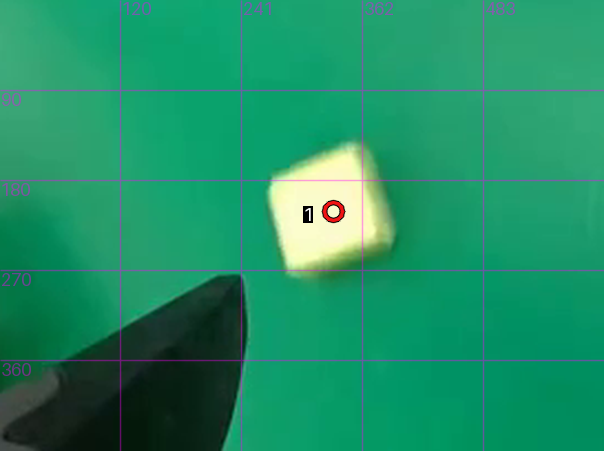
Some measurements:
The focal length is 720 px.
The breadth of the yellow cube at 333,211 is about 3.6 centimetres.
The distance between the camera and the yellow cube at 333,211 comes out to 21.3 centimetres.
